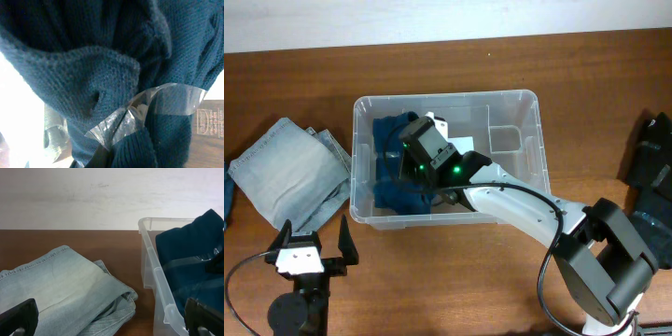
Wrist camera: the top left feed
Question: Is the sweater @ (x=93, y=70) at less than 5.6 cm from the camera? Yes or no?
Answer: No.

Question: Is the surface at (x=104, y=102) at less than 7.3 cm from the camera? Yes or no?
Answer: No.

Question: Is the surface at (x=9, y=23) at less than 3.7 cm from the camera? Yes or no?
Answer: No.

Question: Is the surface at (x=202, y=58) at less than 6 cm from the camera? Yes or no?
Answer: No.

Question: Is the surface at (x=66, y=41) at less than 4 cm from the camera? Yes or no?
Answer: No.

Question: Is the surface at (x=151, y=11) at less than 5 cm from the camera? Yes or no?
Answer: No.

